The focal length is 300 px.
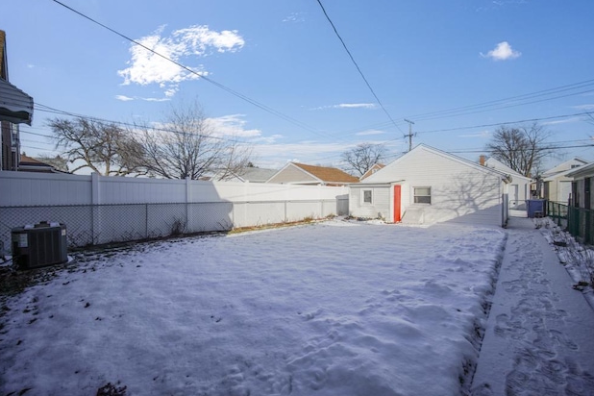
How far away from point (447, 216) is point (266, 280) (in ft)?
47.6

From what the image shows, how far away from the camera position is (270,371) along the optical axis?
2.63 meters

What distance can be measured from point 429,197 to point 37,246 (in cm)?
1734

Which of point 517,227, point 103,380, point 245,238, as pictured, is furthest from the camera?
point 517,227

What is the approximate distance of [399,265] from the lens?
633cm

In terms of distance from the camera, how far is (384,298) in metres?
4.35

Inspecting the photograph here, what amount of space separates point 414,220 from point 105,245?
15.3 m

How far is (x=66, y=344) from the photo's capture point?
318cm

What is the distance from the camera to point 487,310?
420cm

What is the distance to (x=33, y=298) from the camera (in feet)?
15.1

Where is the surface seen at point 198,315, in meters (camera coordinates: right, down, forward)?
(-1.27, 1.52, 3.85)

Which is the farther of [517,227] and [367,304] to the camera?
[517,227]

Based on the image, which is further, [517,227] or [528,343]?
[517,227]

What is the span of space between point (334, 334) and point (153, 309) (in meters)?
2.53

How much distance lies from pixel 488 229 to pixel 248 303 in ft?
44.0

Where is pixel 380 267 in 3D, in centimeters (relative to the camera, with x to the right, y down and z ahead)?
(174, 146, 618)

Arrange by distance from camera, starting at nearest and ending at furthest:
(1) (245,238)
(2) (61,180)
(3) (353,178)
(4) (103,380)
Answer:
(4) (103,380) < (2) (61,180) < (1) (245,238) < (3) (353,178)

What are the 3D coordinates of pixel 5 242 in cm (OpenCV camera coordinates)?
(-723, 111, 745)

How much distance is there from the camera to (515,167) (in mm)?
46010

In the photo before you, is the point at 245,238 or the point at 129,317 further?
the point at 245,238

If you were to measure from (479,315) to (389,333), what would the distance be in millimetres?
1523

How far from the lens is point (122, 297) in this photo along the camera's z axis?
15.0 ft

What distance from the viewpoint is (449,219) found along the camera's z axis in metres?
16.6
